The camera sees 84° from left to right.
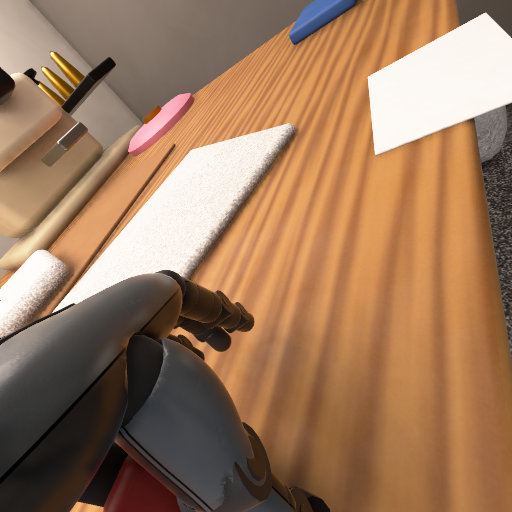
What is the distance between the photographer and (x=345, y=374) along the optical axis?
0.188 metres

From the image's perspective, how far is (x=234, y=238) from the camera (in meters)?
0.368

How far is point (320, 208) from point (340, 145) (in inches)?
4.25

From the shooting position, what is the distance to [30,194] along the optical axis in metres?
1.184

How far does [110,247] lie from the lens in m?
0.591

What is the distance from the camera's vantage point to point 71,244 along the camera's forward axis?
855 mm

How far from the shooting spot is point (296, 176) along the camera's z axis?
37.1cm

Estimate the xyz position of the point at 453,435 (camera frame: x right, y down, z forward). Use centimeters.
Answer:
(9.8, 8.9, 14.1)

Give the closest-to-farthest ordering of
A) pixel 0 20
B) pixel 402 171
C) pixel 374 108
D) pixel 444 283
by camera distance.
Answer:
pixel 444 283 → pixel 402 171 → pixel 374 108 → pixel 0 20

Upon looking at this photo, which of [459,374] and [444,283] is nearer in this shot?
[459,374]

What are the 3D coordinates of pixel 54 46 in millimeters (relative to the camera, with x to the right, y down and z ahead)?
(-1366, -1421, 1920)

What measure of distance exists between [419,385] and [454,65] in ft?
1.142

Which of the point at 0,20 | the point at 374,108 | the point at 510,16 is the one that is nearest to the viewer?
the point at 374,108

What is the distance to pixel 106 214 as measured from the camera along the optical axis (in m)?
0.825

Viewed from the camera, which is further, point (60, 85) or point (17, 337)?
point (60, 85)

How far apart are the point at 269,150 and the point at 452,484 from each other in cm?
40.3

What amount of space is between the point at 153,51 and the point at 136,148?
3.714 feet

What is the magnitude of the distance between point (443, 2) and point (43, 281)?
0.885 metres

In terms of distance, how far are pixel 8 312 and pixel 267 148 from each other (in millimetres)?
623

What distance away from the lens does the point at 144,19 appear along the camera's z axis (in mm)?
1712

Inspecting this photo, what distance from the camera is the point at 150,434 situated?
73mm

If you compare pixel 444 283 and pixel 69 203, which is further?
pixel 69 203

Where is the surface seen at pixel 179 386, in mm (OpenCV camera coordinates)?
(-21, 36, 78)
